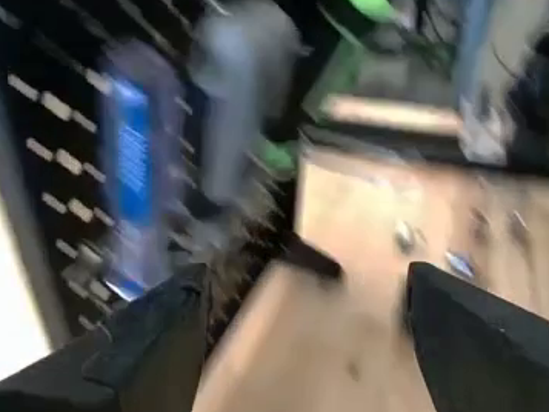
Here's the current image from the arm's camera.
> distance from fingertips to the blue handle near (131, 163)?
3.5 inches
